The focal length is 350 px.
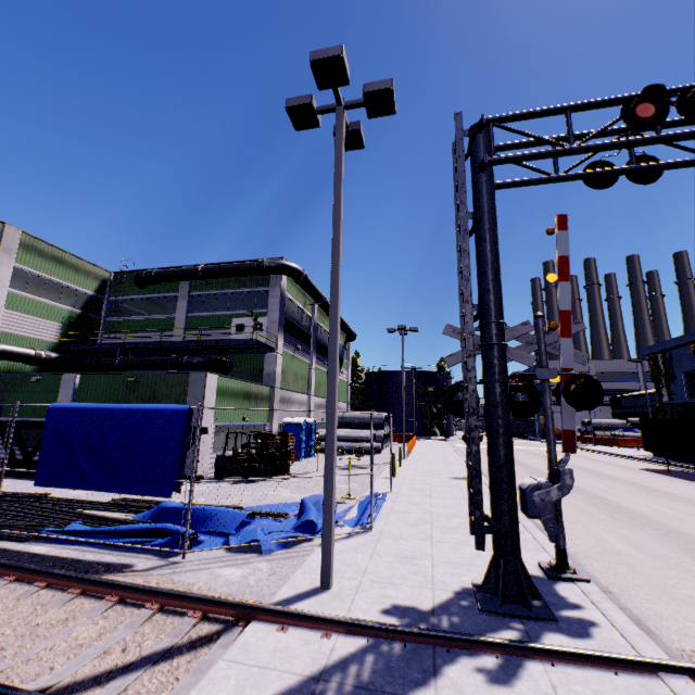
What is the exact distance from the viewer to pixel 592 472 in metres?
22.5

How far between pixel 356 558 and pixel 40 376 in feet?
71.5

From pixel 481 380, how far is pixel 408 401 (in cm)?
5937

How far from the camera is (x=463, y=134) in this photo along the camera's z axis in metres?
6.98

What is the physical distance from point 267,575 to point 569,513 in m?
11.0

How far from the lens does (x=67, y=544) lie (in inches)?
316

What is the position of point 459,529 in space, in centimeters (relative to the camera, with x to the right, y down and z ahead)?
(300, 486, 929)

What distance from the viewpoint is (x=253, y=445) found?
65.2 ft

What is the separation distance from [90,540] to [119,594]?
10.5 ft

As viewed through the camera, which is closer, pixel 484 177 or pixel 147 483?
pixel 484 177

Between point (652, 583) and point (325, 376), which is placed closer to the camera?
point (652, 583)

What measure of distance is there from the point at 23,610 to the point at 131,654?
2.22 m

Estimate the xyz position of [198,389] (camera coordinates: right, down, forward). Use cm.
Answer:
(-735, 206, 1711)

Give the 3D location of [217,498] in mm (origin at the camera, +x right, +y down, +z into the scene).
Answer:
(-4758, 5555, 12742)

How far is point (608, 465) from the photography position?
26.9 m

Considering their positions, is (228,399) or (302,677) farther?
(228,399)

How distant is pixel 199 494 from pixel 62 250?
24.3 meters

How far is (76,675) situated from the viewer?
154 inches

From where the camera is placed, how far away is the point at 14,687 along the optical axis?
3389mm

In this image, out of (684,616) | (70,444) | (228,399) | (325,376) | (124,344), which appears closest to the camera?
(684,616)

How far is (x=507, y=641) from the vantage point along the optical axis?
14.3ft

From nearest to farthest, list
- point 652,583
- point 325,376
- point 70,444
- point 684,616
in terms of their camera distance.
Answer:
1. point 684,616
2. point 652,583
3. point 70,444
4. point 325,376

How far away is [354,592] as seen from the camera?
19.0 feet
